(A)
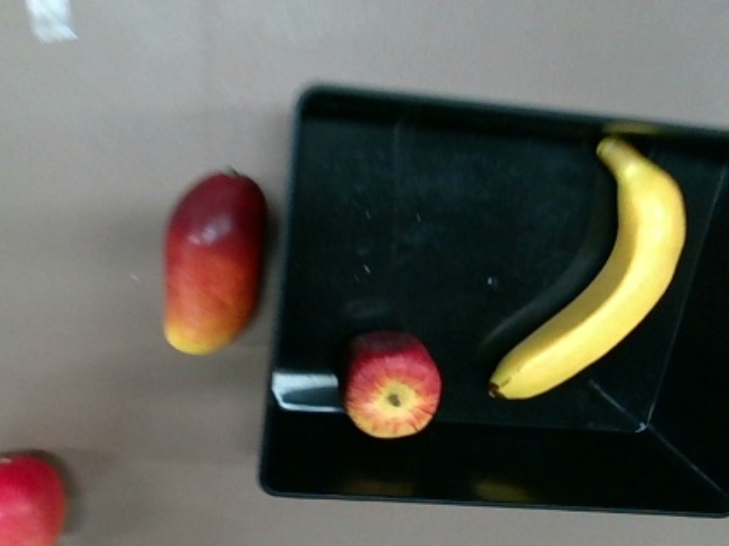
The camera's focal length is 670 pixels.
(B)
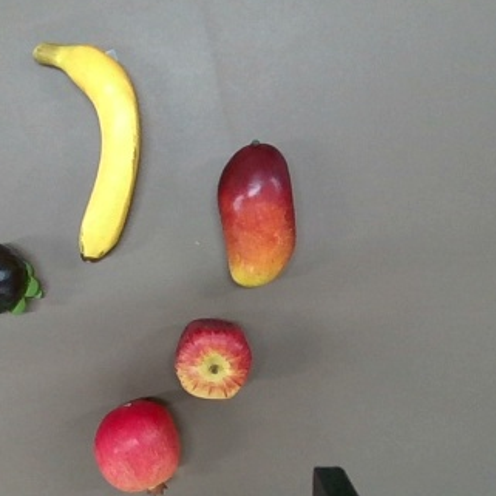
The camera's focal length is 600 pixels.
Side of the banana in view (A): right.
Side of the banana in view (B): left.
